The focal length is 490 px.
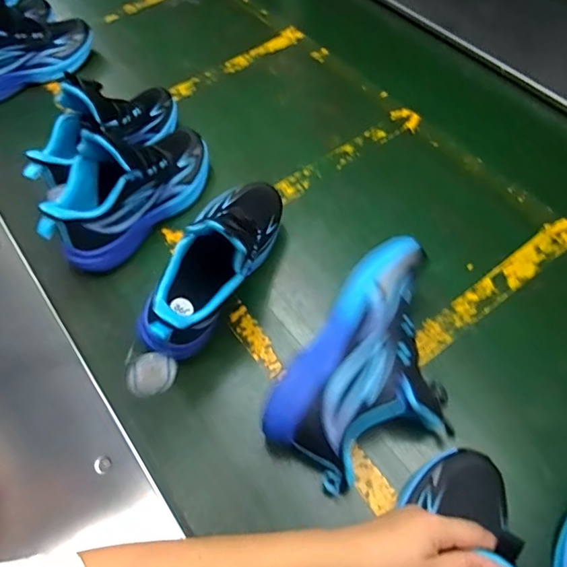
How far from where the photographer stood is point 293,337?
609 millimetres

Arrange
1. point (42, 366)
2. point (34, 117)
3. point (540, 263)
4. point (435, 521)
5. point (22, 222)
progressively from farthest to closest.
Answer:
point (34, 117) > point (22, 222) > point (540, 263) > point (42, 366) > point (435, 521)

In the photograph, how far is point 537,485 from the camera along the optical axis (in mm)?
506

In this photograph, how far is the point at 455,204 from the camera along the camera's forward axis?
0.696 metres

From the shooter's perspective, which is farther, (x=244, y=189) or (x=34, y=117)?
(x=34, y=117)

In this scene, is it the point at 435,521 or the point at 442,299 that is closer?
the point at 435,521

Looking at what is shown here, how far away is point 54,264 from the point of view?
2.261 ft

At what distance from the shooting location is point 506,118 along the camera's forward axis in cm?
79.3

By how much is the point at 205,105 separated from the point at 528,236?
55.1 centimetres

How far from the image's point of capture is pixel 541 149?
30.44 inches

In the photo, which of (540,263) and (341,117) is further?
(341,117)

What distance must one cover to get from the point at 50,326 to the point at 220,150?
367 mm

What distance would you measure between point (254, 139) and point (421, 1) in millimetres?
478

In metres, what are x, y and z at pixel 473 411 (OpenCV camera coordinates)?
(0.214, 0.144, 0.549)

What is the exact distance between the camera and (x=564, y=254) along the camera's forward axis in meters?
0.648

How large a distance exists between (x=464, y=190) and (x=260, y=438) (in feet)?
1.488

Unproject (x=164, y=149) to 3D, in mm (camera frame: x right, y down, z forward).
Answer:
(-173, -194, 709)

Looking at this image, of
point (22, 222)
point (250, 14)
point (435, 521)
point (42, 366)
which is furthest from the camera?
point (250, 14)

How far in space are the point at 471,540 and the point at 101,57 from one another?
969 millimetres

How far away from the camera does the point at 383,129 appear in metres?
0.787

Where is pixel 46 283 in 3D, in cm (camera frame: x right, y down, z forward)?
(-32.9, 0.0, 67.8)

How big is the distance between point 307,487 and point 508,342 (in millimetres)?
288

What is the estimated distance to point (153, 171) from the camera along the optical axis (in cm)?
64.4
